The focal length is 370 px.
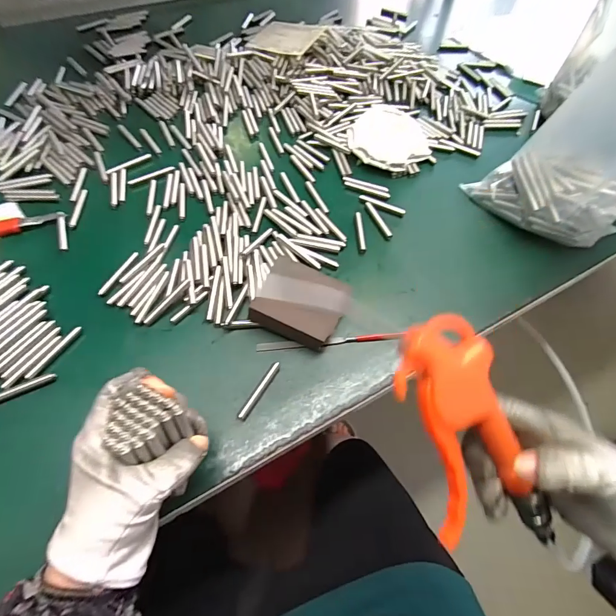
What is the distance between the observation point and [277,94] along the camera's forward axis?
0.577 metres

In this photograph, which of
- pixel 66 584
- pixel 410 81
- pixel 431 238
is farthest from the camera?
pixel 410 81

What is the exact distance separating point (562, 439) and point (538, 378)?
0.373 metres

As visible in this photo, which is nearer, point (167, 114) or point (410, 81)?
point (167, 114)

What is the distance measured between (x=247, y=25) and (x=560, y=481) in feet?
2.798

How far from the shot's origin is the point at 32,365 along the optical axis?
329mm

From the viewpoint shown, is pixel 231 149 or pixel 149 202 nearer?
pixel 149 202

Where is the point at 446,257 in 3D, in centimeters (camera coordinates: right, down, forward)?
(16.0, -5.8, 43.1)

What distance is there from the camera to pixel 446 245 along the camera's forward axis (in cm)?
44.0

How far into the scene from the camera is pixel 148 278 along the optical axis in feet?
1.253

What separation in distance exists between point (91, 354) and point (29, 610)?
0.195 m

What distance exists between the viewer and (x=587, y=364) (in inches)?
51.60

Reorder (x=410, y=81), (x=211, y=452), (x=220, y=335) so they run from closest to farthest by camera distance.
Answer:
(x=211, y=452) < (x=220, y=335) < (x=410, y=81)

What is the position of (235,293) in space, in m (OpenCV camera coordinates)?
(-0.073, -0.015, 0.375)

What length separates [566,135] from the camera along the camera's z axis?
14.95 inches

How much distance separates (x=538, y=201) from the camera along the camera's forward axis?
41.5cm

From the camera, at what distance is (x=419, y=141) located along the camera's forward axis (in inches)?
20.01

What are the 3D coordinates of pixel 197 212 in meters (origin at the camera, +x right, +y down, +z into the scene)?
(-0.131, -0.112, 0.438)

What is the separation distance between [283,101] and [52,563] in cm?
59.1

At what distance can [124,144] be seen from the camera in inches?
19.69

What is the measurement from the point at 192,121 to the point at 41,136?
19.5 cm

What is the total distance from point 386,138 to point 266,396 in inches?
14.56
